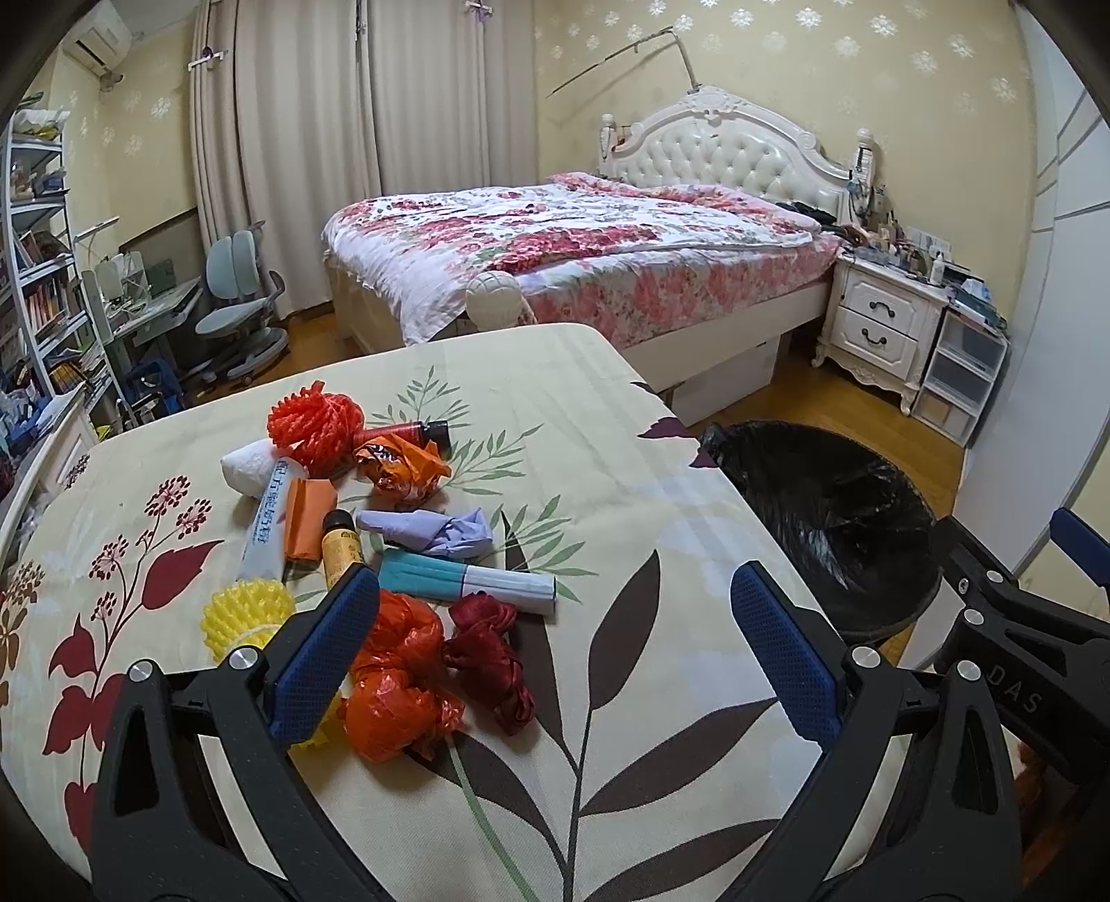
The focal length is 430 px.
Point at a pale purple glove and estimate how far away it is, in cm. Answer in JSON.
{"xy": [433, 533], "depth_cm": 21.3}
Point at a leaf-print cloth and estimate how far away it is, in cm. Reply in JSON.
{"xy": [649, 775], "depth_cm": 13.3}
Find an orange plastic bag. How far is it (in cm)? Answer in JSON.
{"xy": [395, 709], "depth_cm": 12.8}
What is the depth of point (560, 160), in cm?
294.1
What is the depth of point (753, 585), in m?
0.097
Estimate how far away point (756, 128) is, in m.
1.662
